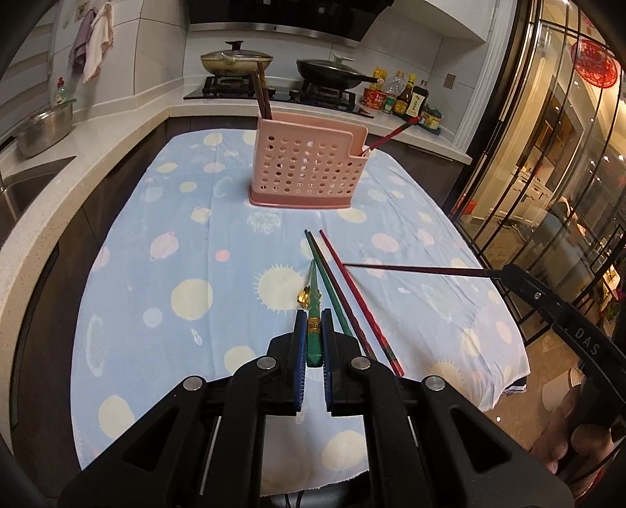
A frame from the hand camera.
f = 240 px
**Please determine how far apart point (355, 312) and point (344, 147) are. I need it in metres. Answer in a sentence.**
The Euclidean distance from point (355, 312) to point (344, 147) measures 0.238 metres.

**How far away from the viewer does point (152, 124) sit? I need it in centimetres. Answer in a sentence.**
Along the camera's viewing axis, point (152, 124) is 49.6 centimetres out.

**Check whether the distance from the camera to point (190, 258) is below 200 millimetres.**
no

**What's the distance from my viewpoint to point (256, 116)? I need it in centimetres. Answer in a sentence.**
From where the picture was taken, point (256, 116) is about 69.2 centimetres away.

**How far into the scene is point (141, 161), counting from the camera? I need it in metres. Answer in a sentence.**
From the viewpoint of this photo, point (141, 161) is 0.486 metres away.

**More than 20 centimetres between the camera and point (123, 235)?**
yes

